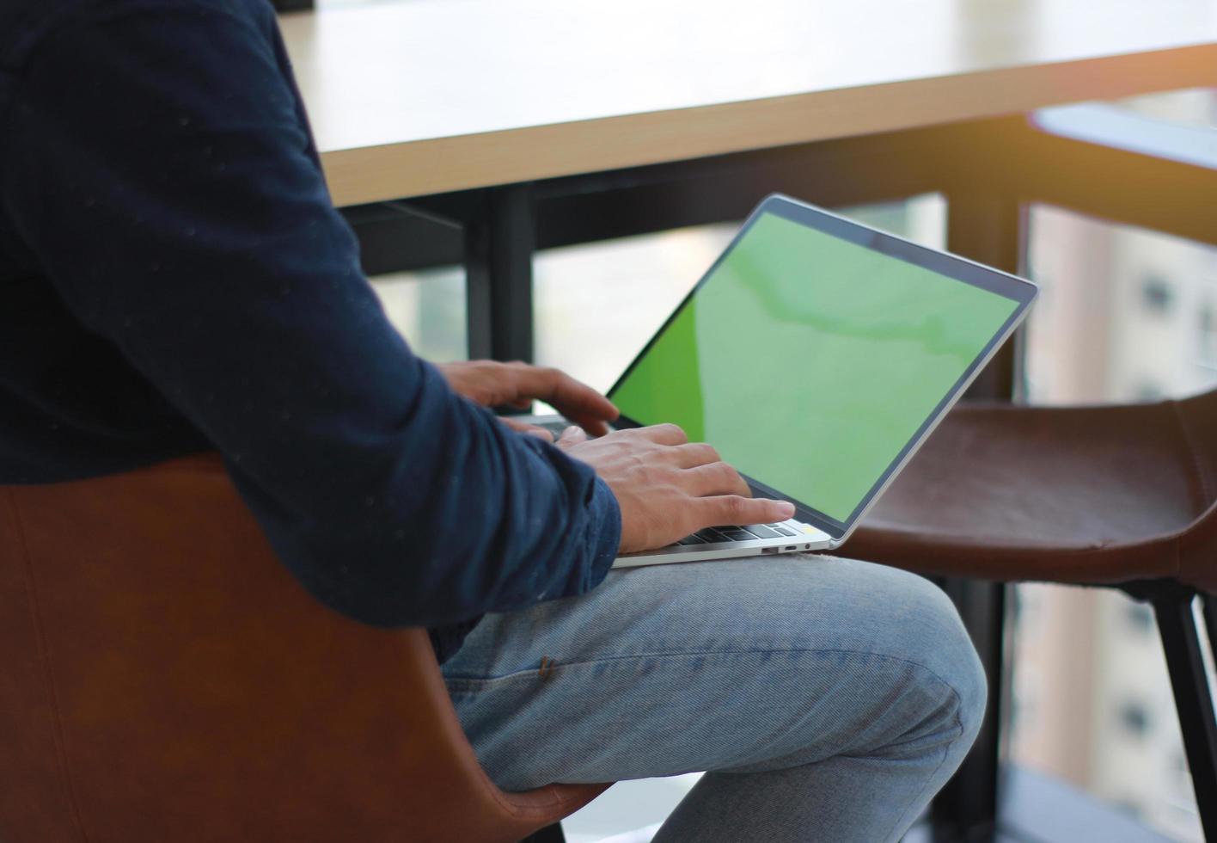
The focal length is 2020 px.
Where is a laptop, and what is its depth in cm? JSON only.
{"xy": [816, 369], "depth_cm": 155.7}
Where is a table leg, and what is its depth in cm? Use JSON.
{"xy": [500, 274], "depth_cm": 174.2}
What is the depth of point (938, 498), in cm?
173.5
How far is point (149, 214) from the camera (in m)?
1.059
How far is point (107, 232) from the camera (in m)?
1.059
